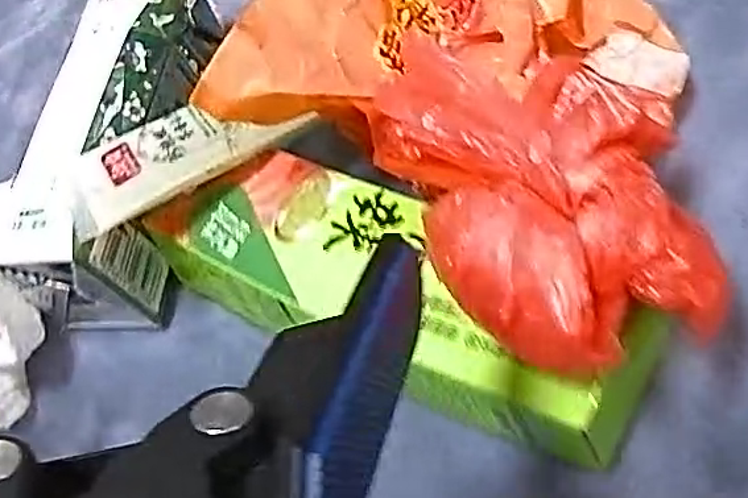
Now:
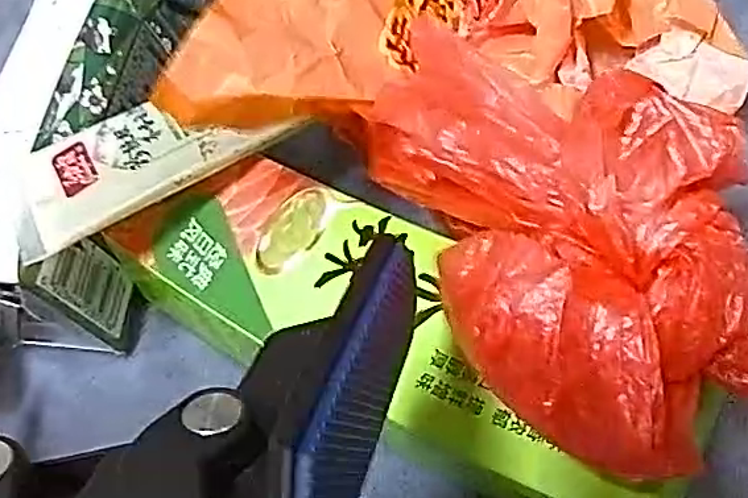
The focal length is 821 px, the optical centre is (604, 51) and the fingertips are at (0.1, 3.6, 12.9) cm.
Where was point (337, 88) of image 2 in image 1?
[340, 87]
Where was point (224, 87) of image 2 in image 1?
[248, 88]
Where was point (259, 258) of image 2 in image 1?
[277, 230]
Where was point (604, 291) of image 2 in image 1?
[545, 224]
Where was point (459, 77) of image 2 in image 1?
[438, 74]
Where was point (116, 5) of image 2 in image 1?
[149, 31]
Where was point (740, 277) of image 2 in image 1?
[651, 208]
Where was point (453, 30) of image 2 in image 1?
[434, 41]
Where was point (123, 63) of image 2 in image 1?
[157, 80]
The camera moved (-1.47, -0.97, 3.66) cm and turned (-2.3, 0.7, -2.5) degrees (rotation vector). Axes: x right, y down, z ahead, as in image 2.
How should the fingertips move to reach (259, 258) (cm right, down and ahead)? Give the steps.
Match in image 1: (277, 230)
Lens distortion: noticeable, but triangulation still works here
Without the rotation = (277, 230) rotated by (2.3, -0.7, 2.5) degrees = (261, 182)
Shift in y = 182 - 258 = -76 px
Pixels from centre = 182 - 51 = 131 px
Depth = (focal length · move down - pixels from centre · move ahead) / shift = (821 · (-0.97) - 131 · 3.66) / (-76) = (-796.37 - 479.46) / (-76) = -1275.83 / (-76) = 16.8 cm
Right of the camera ≈ -7.7 cm
Down from the camera ≈ 4.6 cm
Offset = (right, down, depth) - fingertips = (-7.7, 4.6, 16.8) - (0.1, 3.6, 12.9) = (-7.8, 1.0, 3.9) cm
If I closed now, would that point be between the fingertips? no
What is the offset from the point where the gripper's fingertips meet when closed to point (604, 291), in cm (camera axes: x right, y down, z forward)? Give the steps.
Match in image 1: (545, 224)
Lens distortion: small
Without the rotation = (545, 224) rotated by (2.3, -0.7, 2.5) degrees = (529, 187)
Shift in y = 187 - 291 = -104 px
Pixels from centre = 187 - 51 = 136 px
Depth = (focal length · move down - pixels from centre · move ahead) / shift = (821 · (-0.97) - 136 · 3.66) / (-104) = (-796.37 - 497.76) / (-104) = -1294.13 / (-104) = 12.4 cm
Right of the camera = (x - centre x) · depth / focal length = (604 - 604) · 12.4 / 821 = 0.0 cm
Down from the camera = (y - centre y) · depth / focal length = (291 - 51) · 12.4 / 821 = 3.6 cm
Offset = (right, down, depth) - fingertips = (0.0, 3.6, 12.4) - (0.1, 3.6, 12.9) = (-0.1, 0.0, -0.5) cm
If I closed now, would that point be between the fingertips? yes
